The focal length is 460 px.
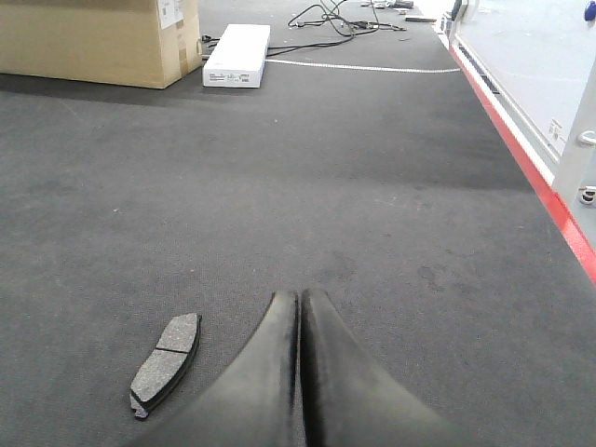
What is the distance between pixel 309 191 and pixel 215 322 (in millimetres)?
297

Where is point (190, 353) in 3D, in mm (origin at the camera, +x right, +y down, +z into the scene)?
(-97, 132, 422)

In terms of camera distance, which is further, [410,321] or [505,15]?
[505,15]

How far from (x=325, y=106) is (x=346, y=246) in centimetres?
54.4

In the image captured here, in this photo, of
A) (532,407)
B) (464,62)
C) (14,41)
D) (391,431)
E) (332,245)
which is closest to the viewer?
(391,431)

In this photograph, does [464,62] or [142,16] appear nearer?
[142,16]

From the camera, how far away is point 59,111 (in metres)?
0.970

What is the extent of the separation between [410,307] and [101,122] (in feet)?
2.366

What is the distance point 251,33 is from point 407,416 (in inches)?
59.23

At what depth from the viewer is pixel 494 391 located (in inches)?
16.06

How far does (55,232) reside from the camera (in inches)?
23.44

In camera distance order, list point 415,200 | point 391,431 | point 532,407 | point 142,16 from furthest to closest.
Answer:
point 142,16 → point 415,200 → point 532,407 → point 391,431

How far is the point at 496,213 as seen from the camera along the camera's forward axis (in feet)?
2.187

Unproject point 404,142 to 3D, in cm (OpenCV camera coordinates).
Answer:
(20.6, -12.7, 88.3)

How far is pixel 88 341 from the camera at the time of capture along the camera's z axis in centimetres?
44.4

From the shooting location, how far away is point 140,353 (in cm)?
43.2

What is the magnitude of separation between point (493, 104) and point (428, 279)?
0.712 m

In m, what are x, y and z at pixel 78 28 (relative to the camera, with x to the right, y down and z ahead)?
(-0.505, -0.419, 1.074)

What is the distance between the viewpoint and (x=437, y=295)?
1.676 ft

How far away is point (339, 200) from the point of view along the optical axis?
27.01 inches

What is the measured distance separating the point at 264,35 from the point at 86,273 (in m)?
1.094

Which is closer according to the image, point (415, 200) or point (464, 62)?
point (415, 200)

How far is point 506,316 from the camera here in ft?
1.597
